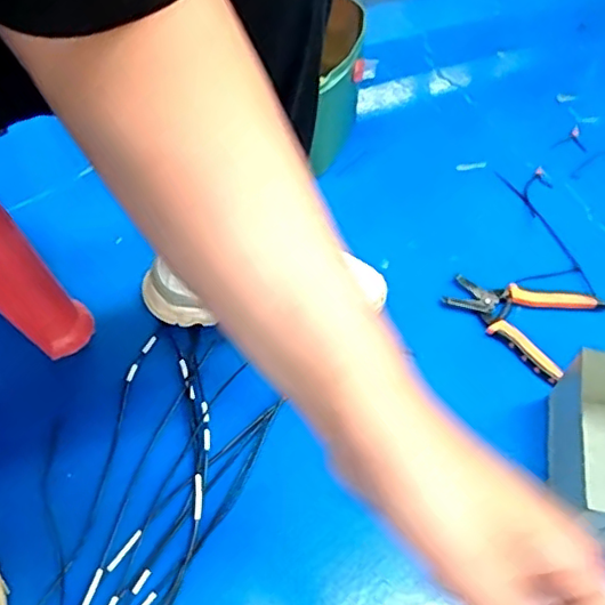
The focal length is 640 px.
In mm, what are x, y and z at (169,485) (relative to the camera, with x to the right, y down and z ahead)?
(-128, 176, 592)

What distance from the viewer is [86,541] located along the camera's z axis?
1.839ft

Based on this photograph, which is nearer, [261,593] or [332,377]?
[332,377]

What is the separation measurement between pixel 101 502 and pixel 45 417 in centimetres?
11.4

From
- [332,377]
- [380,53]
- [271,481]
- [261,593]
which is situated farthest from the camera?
[380,53]

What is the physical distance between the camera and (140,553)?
0.552 meters

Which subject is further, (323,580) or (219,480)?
(219,480)

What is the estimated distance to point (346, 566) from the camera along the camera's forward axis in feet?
1.832

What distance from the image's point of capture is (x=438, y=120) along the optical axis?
0.911 meters

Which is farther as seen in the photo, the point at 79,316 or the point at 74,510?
the point at 79,316

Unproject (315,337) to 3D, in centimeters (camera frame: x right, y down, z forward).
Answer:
(0.4, 1.5, 25.7)

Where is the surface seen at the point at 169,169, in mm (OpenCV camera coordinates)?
(-58, -55, 276)

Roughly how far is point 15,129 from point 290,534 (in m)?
0.634

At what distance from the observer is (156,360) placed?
2.215 ft

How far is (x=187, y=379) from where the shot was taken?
2.156 feet

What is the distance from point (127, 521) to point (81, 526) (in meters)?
0.042

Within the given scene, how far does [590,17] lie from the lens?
42.57 inches

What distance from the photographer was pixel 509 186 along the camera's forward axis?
829 millimetres

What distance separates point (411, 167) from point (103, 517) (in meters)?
0.592

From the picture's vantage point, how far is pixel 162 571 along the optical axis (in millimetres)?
542

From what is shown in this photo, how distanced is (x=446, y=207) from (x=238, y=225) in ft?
2.055

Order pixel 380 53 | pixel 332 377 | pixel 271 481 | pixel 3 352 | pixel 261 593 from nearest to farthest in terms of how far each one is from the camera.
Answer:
pixel 332 377 → pixel 261 593 → pixel 271 481 → pixel 3 352 → pixel 380 53

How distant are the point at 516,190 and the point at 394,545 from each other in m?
0.479
